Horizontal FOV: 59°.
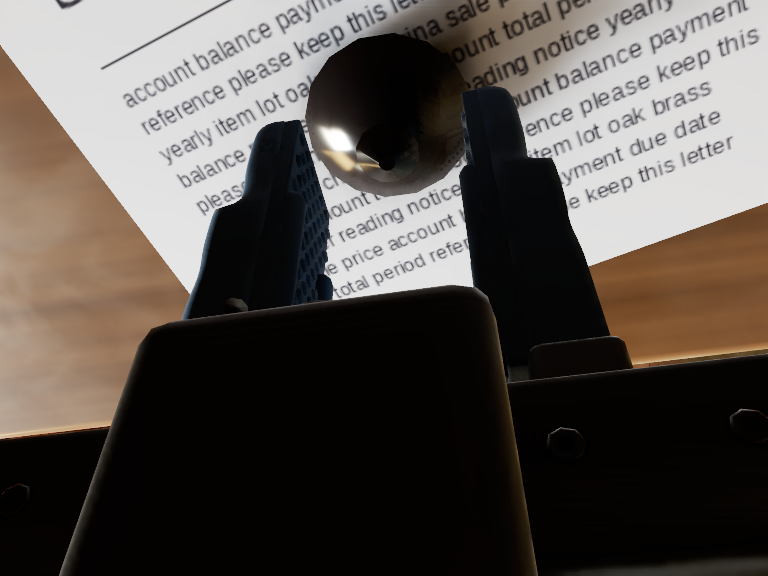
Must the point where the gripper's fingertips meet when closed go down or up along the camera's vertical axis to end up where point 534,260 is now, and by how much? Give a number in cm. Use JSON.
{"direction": "down", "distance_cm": 2.6}

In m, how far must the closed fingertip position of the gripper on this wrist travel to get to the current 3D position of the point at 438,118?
0.022

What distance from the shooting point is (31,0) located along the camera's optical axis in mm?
169

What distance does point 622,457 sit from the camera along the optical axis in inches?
2.60

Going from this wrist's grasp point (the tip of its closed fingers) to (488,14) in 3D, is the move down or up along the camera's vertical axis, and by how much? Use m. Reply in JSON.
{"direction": "up", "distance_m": 0.038}

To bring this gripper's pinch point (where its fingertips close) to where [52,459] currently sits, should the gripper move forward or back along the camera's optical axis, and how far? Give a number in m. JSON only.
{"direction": "back", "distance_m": 0.076}

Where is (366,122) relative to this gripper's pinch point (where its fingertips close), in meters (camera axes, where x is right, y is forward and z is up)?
(-0.006, 0.011, 0.011)

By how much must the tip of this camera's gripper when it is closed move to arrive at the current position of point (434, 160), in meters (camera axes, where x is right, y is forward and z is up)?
(0.012, 0.021, 0.003)

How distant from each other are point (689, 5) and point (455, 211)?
79 mm

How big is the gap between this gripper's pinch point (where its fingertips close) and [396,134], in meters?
0.006

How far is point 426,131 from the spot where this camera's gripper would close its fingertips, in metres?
0.019

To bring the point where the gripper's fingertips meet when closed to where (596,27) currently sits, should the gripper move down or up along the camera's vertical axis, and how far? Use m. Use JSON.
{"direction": "up", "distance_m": 0.035}

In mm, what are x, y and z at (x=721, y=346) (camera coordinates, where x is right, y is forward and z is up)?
(113, 226, -20)

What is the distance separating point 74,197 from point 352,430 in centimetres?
18.1

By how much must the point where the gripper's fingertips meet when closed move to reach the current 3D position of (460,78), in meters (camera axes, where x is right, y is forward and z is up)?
(0.018, 0.016, 0.023)

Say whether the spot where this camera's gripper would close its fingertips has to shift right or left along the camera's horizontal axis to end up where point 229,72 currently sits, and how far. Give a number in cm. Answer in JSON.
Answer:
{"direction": "left", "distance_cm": 4.2}

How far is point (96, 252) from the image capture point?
211 mm

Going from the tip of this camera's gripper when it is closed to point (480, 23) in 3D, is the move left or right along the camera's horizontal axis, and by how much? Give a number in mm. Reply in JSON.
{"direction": "right", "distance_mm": 23}

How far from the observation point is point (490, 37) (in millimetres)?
171

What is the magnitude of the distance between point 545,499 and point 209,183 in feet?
0.510
